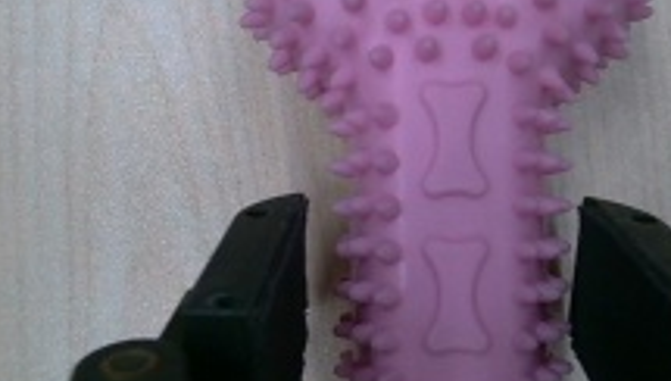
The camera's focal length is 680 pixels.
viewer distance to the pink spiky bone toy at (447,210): 7.6 cm
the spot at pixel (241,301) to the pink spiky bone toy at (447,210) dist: 2.5 cm
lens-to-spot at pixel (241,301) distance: 7.0 cm
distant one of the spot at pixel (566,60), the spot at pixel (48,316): The spot at pixel (48,316)
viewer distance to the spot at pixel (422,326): 8.1 cm
